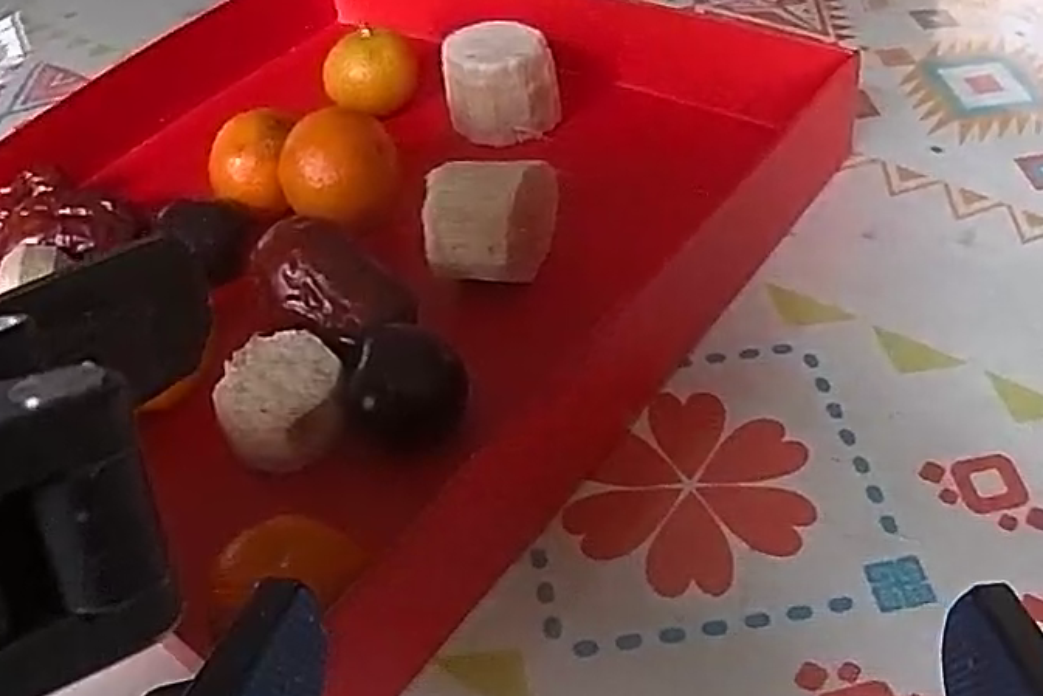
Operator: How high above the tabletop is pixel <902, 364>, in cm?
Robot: around 0.0 cm
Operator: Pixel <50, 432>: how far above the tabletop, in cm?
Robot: around 12.4 cm
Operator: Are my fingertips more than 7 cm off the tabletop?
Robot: no
